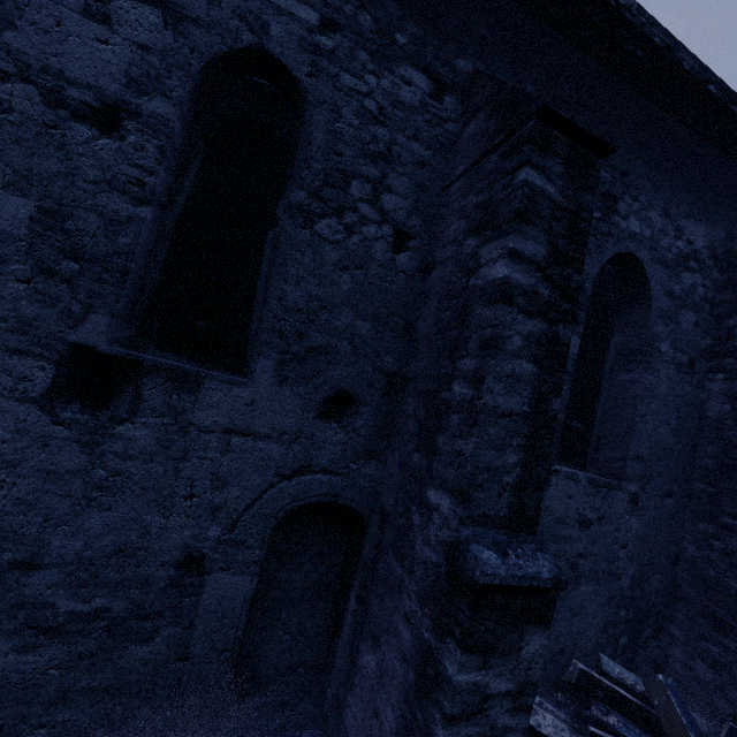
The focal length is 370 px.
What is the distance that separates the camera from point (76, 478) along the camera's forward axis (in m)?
2.61

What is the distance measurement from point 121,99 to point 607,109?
4.88 metres

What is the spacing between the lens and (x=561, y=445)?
459 centimetres

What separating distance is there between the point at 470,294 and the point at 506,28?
3169 mm

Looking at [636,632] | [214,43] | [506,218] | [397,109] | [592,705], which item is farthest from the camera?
[636,632]

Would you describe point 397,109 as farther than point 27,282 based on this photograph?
Yes

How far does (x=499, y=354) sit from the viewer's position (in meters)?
2.31

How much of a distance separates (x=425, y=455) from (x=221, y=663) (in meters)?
2.36

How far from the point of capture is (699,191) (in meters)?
4.77

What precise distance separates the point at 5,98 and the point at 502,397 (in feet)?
12.5

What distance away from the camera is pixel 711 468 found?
4.61m

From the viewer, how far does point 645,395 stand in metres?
4.51

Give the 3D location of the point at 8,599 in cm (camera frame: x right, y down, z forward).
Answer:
(-243, 156, 249)

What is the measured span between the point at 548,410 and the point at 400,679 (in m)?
1.97

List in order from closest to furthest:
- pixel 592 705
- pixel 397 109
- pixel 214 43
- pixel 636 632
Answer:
1. pixel 214 43
2. pixel 397 109
3. pixel 592 705
4. pixel 636 632

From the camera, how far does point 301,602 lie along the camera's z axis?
3152 millimetres

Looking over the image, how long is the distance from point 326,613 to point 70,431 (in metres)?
2.51

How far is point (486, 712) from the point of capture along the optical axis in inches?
78.7

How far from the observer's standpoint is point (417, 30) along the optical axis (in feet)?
11.2

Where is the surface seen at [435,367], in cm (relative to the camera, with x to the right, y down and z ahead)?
(53, 0, 288)

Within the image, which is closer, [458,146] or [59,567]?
[59,567]

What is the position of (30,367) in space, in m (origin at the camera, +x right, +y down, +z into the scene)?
(-2.30, 0.00, 2.51)

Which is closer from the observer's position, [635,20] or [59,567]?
[59,567]
